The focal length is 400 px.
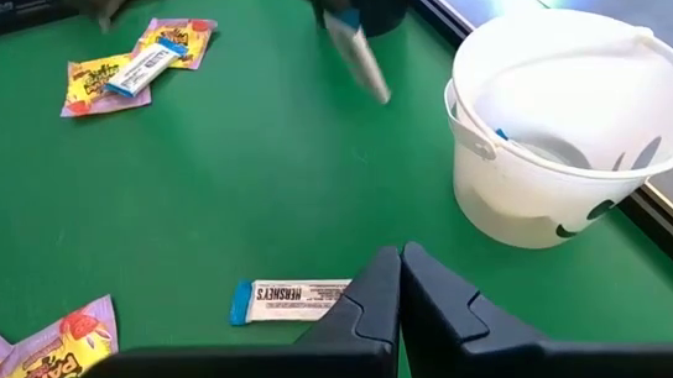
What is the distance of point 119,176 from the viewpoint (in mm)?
362

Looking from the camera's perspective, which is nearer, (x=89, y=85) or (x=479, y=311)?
(x=479, y=311)

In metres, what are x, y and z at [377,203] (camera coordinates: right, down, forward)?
(0.034, 0.012, 0.327)

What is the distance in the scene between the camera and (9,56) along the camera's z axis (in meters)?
0.478

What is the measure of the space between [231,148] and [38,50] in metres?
0.297

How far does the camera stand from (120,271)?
30.8 centimetres

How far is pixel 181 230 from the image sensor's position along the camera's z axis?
32.6cm

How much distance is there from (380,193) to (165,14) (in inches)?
14.77

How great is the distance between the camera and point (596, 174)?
191 millimetres

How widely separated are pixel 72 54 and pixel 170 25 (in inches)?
4.44

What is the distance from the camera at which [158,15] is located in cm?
50.8

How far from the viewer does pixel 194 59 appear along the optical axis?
0.445 metres

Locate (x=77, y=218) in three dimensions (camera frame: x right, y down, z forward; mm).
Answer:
(-211, 24, 339)

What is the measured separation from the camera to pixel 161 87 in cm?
42.9

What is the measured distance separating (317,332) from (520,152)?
0.173 meters

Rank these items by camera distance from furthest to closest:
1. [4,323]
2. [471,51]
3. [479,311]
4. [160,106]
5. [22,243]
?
1. [160,106]
2. [22,243]
3. [4,323]
4. [471,51]
5. [479,311]

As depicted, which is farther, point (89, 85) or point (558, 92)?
point (89, 85)

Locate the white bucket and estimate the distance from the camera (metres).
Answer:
(573, 131), 0.317 metres
